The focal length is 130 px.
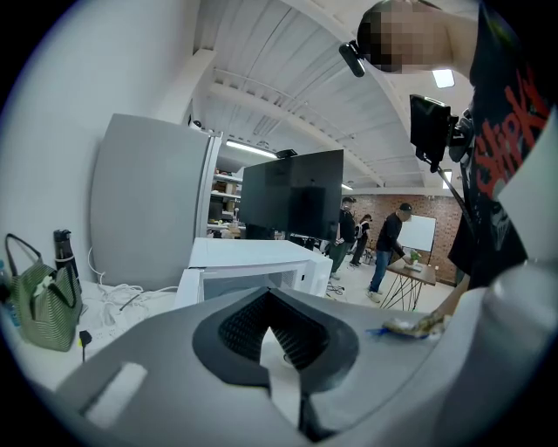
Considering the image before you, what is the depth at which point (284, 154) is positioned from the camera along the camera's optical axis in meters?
1.318

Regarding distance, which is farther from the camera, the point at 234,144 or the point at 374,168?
the point at 374,168

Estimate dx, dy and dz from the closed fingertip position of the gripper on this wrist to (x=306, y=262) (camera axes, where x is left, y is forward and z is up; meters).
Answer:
(-0.080, 0.328, -0.090)

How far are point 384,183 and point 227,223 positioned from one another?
562.2 centimetres

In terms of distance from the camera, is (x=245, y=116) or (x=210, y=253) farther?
(x=245, y=116)

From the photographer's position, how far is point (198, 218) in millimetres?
553

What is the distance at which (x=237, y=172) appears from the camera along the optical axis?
15.144 ft

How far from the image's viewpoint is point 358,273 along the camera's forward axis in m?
2.923

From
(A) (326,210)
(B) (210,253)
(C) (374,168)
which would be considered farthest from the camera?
(C) (374,168)

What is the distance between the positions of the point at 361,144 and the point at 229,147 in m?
3.616

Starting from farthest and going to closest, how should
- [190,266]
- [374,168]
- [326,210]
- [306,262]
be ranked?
[374,168] → [326,210] → [306,262] → [190,266]

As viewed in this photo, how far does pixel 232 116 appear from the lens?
2.292m

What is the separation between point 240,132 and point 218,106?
0.974 meters

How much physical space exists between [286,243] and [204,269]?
1.431 ft

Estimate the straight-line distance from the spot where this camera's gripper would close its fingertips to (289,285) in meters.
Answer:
0.377

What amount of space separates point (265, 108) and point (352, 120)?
153.8 cm

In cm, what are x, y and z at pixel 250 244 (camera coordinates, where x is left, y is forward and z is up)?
(12.4, 52.4, -9.8)

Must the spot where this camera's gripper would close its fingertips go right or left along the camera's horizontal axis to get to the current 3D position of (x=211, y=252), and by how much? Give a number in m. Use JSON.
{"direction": "left", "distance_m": 0.215}

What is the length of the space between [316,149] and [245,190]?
2.711m

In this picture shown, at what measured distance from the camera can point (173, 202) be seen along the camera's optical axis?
477 millimetres

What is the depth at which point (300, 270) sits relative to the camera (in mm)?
427

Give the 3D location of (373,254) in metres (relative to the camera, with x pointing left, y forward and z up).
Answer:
(-3.379, 4.141, -1.228)

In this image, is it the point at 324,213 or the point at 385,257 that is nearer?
the point at 324,213

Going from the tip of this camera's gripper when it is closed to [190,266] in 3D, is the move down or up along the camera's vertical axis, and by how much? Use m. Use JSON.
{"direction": "down", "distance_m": 0.049}

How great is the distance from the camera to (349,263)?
3680mm

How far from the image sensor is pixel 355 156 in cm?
308.1

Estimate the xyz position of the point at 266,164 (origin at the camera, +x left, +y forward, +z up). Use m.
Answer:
(0.165, 1.413, 0.638)
